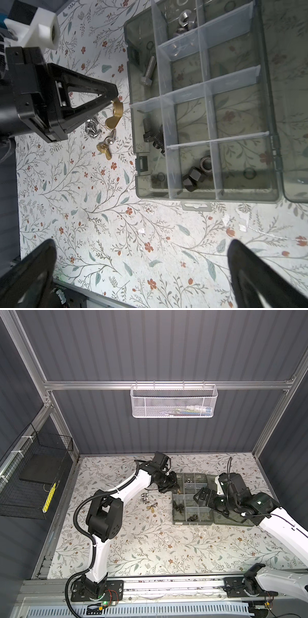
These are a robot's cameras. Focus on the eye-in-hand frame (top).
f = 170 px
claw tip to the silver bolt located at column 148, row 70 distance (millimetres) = 295
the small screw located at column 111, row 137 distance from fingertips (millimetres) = 302
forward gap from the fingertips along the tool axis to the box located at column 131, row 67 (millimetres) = 278
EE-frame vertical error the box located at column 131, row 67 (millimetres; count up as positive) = +72
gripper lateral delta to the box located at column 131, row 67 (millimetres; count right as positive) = -16
